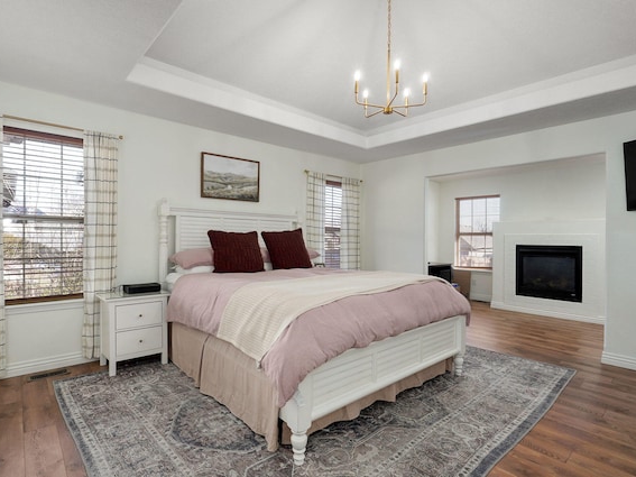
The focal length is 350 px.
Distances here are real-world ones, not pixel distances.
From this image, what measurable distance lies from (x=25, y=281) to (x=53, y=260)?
255mm

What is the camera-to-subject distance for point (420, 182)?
5018 millimetres

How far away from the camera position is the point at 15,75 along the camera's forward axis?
2.67 m

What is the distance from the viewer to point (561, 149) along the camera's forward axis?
3803 millimetres

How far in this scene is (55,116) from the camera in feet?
9.85

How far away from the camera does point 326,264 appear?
5258 mm

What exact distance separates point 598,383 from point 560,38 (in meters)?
2.71

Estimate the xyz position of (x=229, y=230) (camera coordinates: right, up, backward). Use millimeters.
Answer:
(-1048, 92, -4083)

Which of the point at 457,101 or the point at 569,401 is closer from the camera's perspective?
the point at 569,401

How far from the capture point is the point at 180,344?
3001mm

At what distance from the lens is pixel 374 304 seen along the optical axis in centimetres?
222

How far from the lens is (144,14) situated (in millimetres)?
1966

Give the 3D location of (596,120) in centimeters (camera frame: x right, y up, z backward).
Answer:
(277, 118, -359)

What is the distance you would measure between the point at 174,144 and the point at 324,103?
1681mm

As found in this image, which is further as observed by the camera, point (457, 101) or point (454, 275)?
point (454, 275)

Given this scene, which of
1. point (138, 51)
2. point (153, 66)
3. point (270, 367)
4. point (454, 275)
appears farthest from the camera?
point (454, 275)

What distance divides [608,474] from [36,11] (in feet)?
12.8

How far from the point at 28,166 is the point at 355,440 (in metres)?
3.33

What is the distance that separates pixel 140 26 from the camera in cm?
208

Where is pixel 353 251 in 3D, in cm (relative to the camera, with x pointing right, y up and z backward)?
(55, -21, -548)

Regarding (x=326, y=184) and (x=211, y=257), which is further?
(x=326, y=184)

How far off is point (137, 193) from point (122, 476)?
8.43 feet

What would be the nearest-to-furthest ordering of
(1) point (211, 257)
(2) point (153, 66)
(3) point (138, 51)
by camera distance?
(3) point (138, 51), (2) point (153, 66), (1) point (211, 257)
